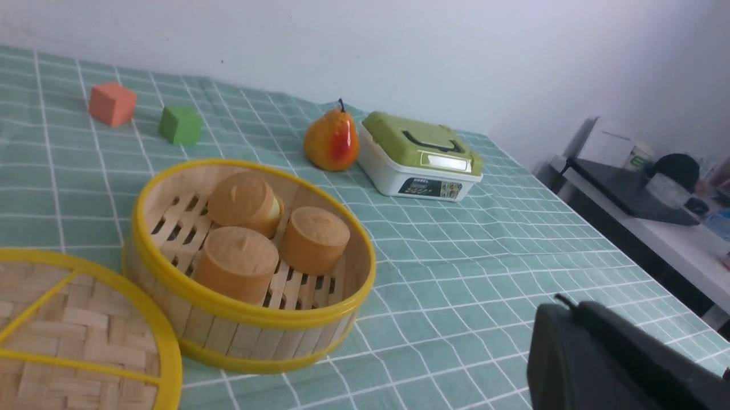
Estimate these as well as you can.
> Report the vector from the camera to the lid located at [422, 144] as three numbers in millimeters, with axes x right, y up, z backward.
(82, 101, -770)
